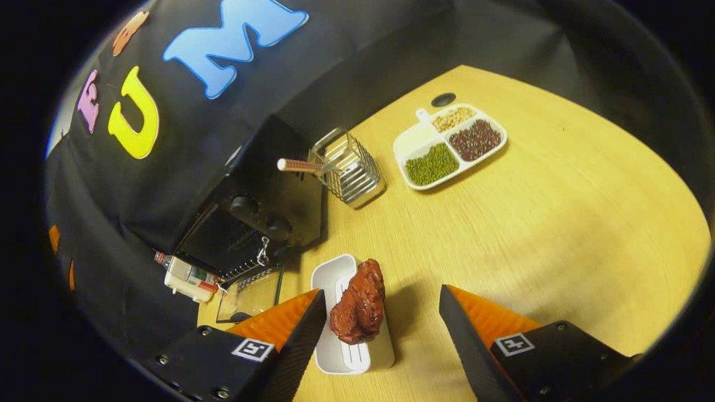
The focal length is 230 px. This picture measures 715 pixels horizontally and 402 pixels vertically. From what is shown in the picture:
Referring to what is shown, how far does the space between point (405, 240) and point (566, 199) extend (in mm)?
188

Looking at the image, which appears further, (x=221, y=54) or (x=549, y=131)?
(x=221, y=54)

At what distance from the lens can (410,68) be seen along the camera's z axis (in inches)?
17.97

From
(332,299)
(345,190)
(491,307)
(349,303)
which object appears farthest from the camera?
(345,190)

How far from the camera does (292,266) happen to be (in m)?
0.36

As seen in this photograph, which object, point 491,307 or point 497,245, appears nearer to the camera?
point 491,307

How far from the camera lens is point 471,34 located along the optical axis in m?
0.37

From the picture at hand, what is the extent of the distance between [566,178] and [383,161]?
0.951ft

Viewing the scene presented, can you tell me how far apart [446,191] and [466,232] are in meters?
0.07

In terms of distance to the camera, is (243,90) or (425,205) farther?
(243,90)

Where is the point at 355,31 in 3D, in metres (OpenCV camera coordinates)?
(-0.018, -0.444, 0.384)

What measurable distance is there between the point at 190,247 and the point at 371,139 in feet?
1.51

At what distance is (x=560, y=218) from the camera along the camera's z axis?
146mm

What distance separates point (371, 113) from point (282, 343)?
56.8 centimetres

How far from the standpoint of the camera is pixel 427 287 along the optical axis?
202mm

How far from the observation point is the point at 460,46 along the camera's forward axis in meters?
0.40

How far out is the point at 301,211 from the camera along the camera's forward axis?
0.34 meters

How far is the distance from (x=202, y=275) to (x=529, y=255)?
0.66 metres

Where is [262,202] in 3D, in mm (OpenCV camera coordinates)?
(-128, 2, 288)

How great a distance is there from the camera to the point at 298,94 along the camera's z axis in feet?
1.60

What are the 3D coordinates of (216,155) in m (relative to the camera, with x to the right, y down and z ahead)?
(-0.421, -0.147, 0.562)

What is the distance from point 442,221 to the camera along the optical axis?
23.9cm

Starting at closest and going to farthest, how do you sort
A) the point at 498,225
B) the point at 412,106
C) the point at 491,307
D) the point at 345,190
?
the point at 491,307 → the point at 498,225 → the point at 345,190 → the point at 412,106
